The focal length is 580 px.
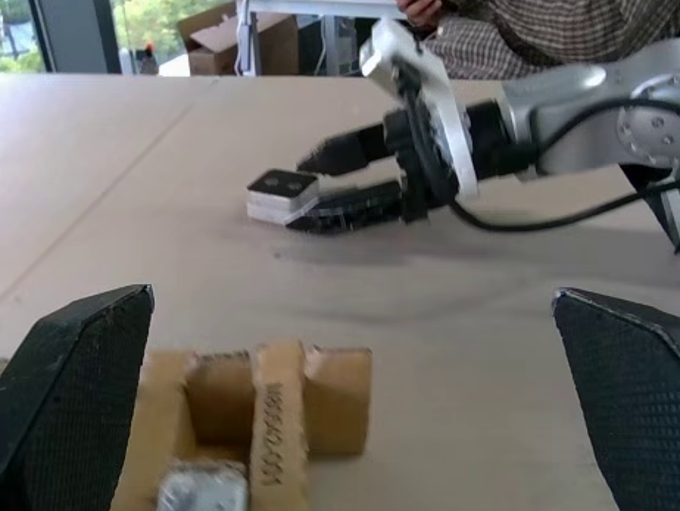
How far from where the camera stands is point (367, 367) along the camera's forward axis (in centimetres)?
21.5

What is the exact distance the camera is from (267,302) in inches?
12.43

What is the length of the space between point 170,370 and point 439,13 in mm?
1265

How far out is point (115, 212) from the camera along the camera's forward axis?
406mm

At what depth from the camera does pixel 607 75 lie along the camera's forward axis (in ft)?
1.103

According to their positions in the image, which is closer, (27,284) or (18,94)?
(27,284)

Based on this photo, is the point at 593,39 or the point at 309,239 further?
the point at 593,39

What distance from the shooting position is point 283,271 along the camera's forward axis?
0.340 m

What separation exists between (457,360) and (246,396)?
0.110 meters

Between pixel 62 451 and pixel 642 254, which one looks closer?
pixel 62 451

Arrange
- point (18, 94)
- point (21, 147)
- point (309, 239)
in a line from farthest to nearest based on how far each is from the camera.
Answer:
point (18, 94), point (21, 147), point (309, 239)

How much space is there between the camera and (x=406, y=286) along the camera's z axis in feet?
1.076

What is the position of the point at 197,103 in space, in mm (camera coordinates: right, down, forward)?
(-150, -160, 605)

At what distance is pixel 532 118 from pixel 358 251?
124 millimetres

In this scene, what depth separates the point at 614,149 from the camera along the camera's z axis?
1.120 ft

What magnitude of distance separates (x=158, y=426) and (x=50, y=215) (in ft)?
0.888

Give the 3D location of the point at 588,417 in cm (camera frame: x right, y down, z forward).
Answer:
(3.9, 2.6, 9.3)

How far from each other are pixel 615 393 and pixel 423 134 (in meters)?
0.247

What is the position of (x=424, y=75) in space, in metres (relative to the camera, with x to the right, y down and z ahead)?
(0.044, -0.095, 0.314)

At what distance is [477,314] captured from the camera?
30.6 cm

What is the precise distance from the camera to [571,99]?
0.333m

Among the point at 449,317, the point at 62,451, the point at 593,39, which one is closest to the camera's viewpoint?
the point at 62,451

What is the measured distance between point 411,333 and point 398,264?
0.062 meters
